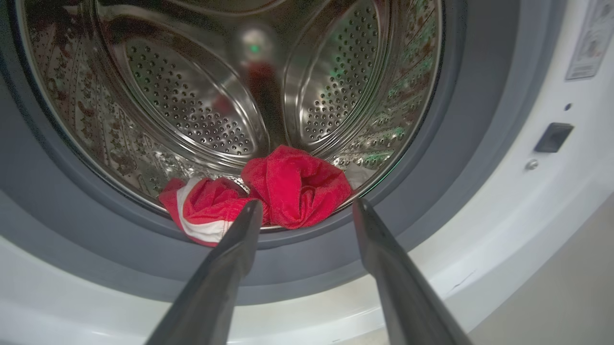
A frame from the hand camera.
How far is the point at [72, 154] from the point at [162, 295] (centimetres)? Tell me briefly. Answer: Roughly 13.1 cm.
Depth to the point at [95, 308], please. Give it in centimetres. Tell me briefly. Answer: The camera is 17.9 cm from the point at [95, 308].
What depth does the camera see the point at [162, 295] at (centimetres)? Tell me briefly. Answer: Its depth is about 18.5 cm.
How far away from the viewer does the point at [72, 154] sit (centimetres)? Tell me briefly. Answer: 17.1 cm or so.
